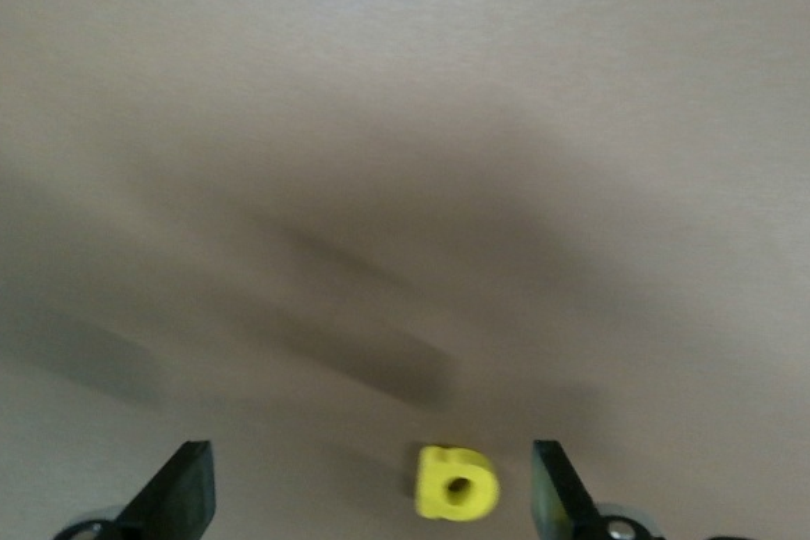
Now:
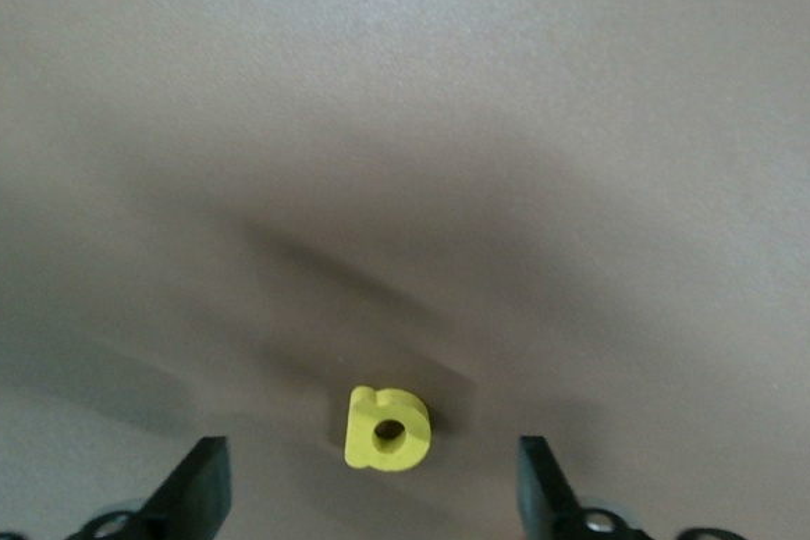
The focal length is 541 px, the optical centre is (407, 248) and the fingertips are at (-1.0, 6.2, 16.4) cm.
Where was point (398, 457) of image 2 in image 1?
[466, 508]
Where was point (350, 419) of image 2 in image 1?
[421, 475]
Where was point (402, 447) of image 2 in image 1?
[469, 500]
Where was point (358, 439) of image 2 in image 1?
[430, 492]
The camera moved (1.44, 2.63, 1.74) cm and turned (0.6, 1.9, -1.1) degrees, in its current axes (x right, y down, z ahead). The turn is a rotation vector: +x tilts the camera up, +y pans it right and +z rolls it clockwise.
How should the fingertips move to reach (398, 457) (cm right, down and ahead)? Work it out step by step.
In image 1: (466, 508)
Lens distortion: small
With the camera's turn undone = (466, 508) rotated by (-0.6, -1.9, 1.1) degrees = (443, 515)
Disparity in y = 515 - 457 = 58 px
Pixels from centre = 515 - 248 = 267 px
Depth = (focal length × move down - pixels from centre × move ahead) / disparity = (541 × 2.63 - 267 × 1.74) / 58 = (1422.83 - 464.58) / 58 = 958.25 / 58 = 16.5 cm
Right of the camera = (x - centre x) × depth / focal length = (398 - 407) × 16.5 / 541 = -0.3 cm
Down from the camera = (y - centre y) × depth / focal length = (457 - 248) × 16.5 / 541 = 6.4 cm
Offset = (right, down, depth) - fingertips = (-0.3, 6.4, 16.5) - (-1.0, 6.2, 16.4) = (0.7, 0.2, 0.1) cm
Would the fingertips close on that exact spot? yes
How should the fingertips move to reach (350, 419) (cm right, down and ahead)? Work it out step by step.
In image 1: (421, 475)
Lens distortion: small
With the camera's turn undone = (421, 475) rotated by (-0.6, -1.9, 1.1) degrees = (399, 482)
Disparity in y = 482 - 419 = 63 px
Pixels from centre = 482 - 248 = 234 px
Depth = (focal length × move down - pixels from centre × move ahead) / disparity = (541 × 2.63 - 234 × 1.74) / 63 = (1422.83 - 407.16) / 63 = 1015.67 / 63 = 16.1 cm
Right of the camera = (x - centre x) × depth / focal length = (350 - 407) × 16.1 / 541 = -1.7 cm
Down from the camera = (y - centre y) × depth / focal length = (419 - 248) × 16.1 / 541 = 5.1 cm
Offset = (right, down, depth) - fingertips = (-1.7, 5.1, 16.1) - (-1.0, 6.2, 16.4) = (-0.7, -1.1, -0.3) cm
Would the fingertips close on that exact spot? maybe
